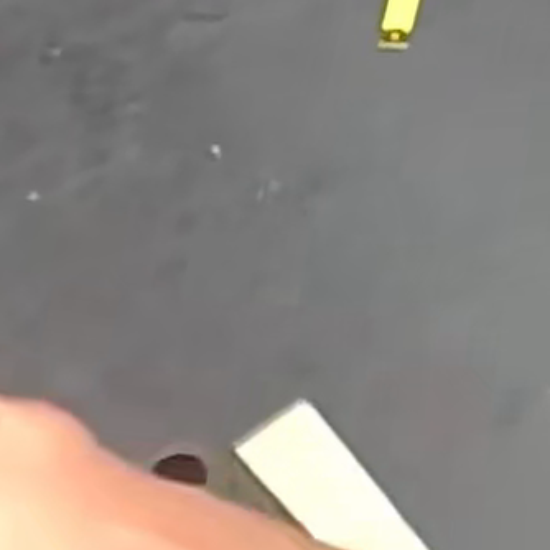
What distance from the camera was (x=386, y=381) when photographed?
0.438 metres

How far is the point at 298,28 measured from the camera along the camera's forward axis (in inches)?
21.51

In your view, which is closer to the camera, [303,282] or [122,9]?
[303,282]

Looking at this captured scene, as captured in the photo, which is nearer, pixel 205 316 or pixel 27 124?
pixel 205 316

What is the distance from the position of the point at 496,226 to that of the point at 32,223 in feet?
0.590

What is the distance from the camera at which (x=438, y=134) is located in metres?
0.499

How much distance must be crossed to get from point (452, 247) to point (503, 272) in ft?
0.070

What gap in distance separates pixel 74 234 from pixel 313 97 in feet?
0.370

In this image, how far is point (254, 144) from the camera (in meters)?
0.513

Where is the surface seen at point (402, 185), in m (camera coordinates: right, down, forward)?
(0.049, -0.034, 0.489)

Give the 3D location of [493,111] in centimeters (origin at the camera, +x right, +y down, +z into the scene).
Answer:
(8.6, -6.5, 50.3)

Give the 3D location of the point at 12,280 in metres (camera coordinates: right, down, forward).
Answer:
(-0.100, 0.002, 0.490)

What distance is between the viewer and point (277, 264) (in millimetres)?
473

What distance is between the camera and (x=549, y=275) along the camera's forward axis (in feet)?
1.493

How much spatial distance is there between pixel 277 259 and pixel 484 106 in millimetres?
107

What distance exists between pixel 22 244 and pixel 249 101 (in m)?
0.109

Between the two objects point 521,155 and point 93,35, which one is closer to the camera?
point 521,155

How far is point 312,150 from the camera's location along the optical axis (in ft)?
1.655

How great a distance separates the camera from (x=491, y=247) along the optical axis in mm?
463

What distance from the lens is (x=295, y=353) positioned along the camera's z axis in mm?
446

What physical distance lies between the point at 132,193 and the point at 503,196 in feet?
0.461
